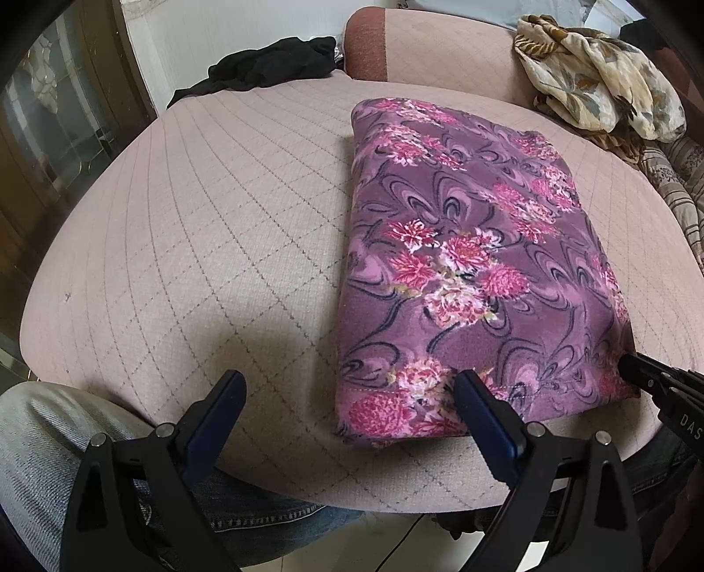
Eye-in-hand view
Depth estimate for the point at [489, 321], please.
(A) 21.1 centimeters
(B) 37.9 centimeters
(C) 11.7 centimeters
C
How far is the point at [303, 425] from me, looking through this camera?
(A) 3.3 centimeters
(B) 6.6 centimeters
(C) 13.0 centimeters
C
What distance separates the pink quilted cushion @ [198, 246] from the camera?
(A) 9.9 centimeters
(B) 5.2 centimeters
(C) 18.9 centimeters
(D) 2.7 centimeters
C
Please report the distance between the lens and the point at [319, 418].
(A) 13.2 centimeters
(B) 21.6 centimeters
A
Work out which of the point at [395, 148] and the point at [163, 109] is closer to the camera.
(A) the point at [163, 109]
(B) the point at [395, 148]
B
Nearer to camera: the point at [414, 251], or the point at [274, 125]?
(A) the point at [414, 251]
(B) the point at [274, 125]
A
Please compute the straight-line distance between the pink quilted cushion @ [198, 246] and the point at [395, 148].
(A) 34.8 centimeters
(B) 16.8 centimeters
B
